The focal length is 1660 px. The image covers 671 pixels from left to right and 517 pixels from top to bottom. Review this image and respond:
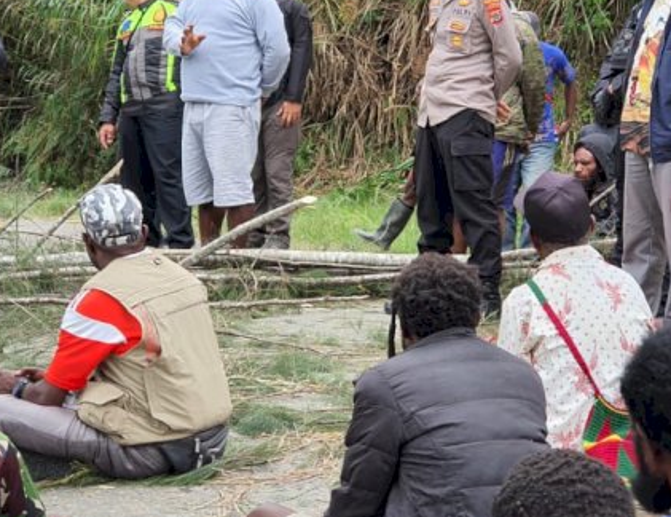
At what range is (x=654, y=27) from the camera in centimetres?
803

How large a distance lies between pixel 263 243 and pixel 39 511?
6.91 metres

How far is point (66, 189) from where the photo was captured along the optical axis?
17.8 meters

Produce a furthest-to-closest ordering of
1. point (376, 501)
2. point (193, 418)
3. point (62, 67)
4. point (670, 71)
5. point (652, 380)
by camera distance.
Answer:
point (62, 67)
point (670, 71)
point (193, 418)
point (376, 501)
point (652, 380)

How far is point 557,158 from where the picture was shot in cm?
1450

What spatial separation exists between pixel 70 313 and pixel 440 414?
75.7 inches

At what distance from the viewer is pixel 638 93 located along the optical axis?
26.7 ft

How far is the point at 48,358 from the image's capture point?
849 centimetres

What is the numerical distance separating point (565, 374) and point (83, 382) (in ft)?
6.11

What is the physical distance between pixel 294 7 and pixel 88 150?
7.01m

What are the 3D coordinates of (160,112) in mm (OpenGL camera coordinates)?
(-1176, 978, -11159)

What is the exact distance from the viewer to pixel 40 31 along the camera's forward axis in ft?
60.3

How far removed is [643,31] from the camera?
26.7 feet

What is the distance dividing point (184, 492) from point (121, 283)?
2.94 ft

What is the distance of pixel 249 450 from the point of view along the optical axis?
269 inches

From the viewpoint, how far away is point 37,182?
17872 millimetres

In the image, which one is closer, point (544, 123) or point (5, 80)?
point (544, 123)

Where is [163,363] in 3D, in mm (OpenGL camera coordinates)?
(-628, -381, -6053)

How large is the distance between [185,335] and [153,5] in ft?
18.8

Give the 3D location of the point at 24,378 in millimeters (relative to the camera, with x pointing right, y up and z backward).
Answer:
(-1222, -473, -6521)

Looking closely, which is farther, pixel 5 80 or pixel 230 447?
pixel 5 80

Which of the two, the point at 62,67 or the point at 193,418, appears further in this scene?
the point at 62,67

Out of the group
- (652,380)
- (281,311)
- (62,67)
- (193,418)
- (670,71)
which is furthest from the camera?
(62,67)
